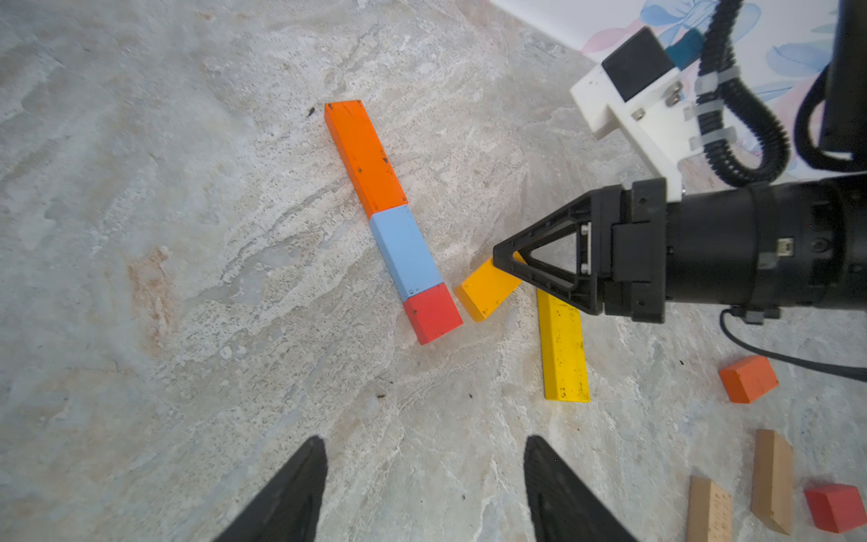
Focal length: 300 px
(1) For a straight-on approach to the faint rust-coloured stain at (155, 303), what lateral and vertical repositioning does the gripper need first (cm)? Number only. Use signs: + is right and up.
Solution: [-14.7, 0.1]
(2) Give me the fingertip distance to the small red wooden block at (431, 311). In cm, please. Number only.
Solution: 11.0
(3) Is the faint rust-coloured stain at (155, 303) beyond where the jaws end up after a 3.4 centimetres advance along their pointing direction? True or false?
Solution: True.
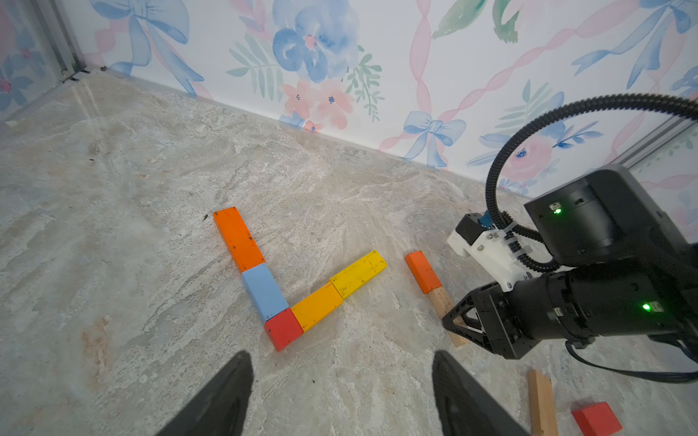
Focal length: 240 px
(4) Give me the fingertip distance to the orange block at (248, 258). In cm, please. Number only.
Solution: 22.8
(5) Is the red brick at (284, 330) beyond where the jaws end up after a 6 centimetres advance along their pointing direction? True or false?
Solution: True.
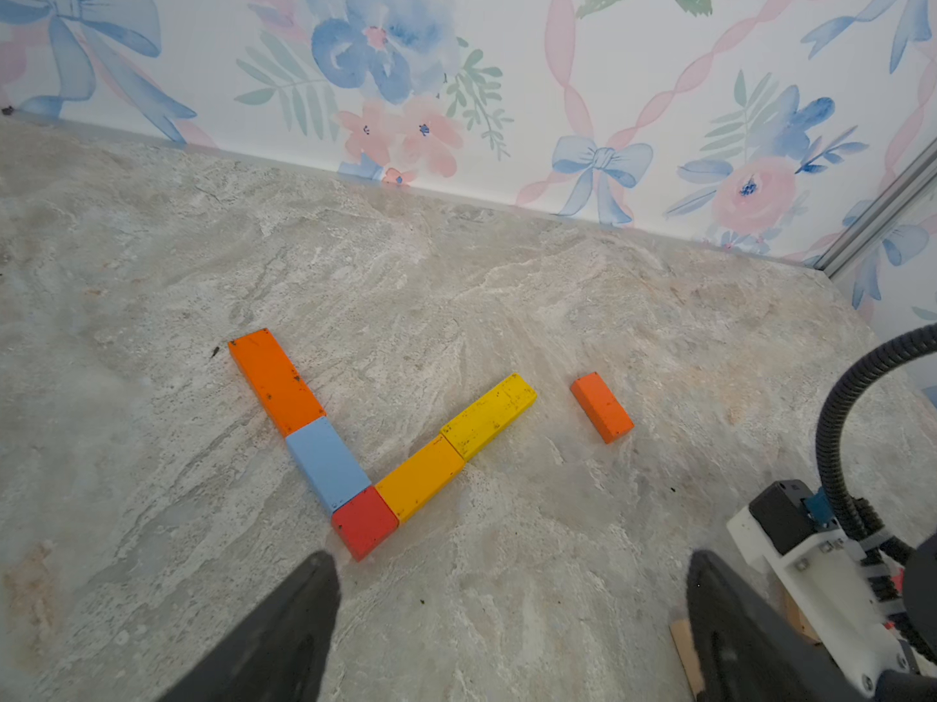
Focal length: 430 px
(6) Give me the fingertip distance to the orange block at (289, 402). In cm, please. Number only.
Solution: 26.6
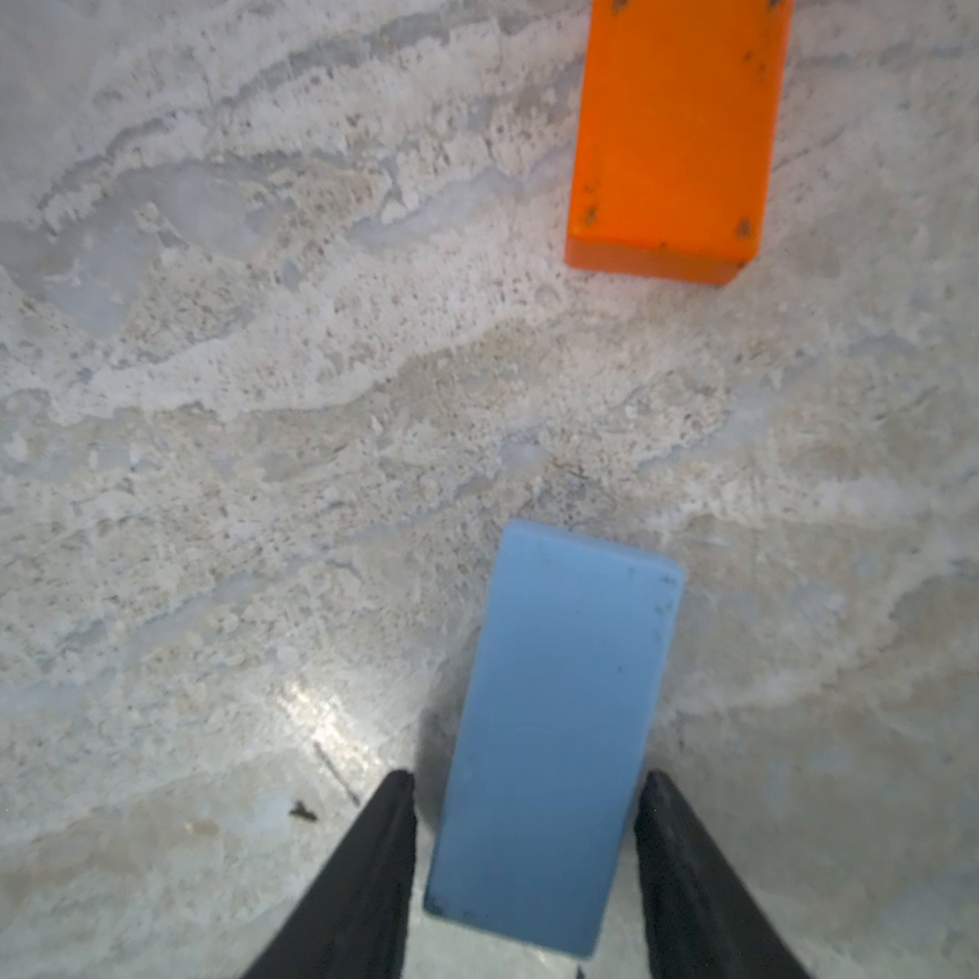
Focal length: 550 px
(7) Give me the fingertip distance to the light blue block at (580, 609). In cm, please. Number only.
Solution: 3.5
